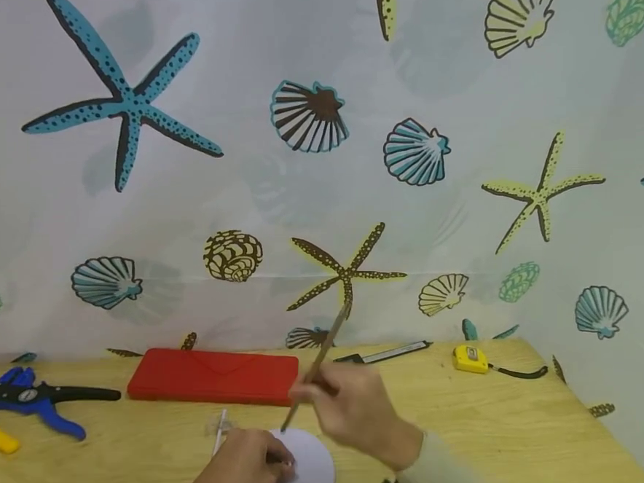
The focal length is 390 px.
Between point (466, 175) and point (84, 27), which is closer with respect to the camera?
point (84, 27)

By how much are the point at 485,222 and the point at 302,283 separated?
12.13 inches

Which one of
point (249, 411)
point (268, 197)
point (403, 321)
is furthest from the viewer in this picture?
point (403, 321)

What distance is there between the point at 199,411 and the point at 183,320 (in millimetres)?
150

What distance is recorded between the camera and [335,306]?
0.655 m

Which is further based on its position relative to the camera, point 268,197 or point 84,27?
point 268,197

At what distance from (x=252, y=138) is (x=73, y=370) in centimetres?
50.8

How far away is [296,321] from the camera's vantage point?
0.667m

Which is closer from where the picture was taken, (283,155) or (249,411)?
(283,155)

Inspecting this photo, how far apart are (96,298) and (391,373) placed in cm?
48.7

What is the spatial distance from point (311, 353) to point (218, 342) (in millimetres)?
162

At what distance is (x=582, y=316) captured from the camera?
2.077 feet

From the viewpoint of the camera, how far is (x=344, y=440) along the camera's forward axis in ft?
1.212

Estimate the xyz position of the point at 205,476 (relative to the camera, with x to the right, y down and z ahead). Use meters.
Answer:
(-0.125, 0.281, 0.427)

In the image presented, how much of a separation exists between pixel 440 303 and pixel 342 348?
20.0 centimetres

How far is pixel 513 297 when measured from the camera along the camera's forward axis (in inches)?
27.99

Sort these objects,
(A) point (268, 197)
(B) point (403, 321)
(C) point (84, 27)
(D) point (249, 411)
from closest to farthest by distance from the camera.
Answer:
(C) point (84, 27)
(A) point (268, 197)
(D) point (249, 411)
(B) point (403, 321)

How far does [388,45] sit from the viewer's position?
1.423ft

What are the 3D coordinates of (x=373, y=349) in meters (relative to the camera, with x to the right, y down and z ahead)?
(0.097, 0.223, 0.719)

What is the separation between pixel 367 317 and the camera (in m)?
0.676

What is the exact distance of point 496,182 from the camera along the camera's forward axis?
0.564m

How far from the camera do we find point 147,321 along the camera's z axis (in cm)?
61.2

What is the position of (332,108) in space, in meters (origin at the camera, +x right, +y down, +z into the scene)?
(0.013, -0.178, 0.462)
